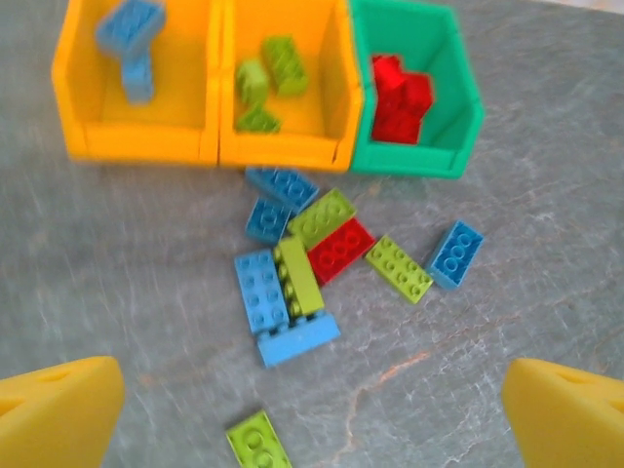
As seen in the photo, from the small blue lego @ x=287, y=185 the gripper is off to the right.
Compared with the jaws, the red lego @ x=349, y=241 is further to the right in the image.
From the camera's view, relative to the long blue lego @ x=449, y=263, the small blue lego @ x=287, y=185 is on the left.
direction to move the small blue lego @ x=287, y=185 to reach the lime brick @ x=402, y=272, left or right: right
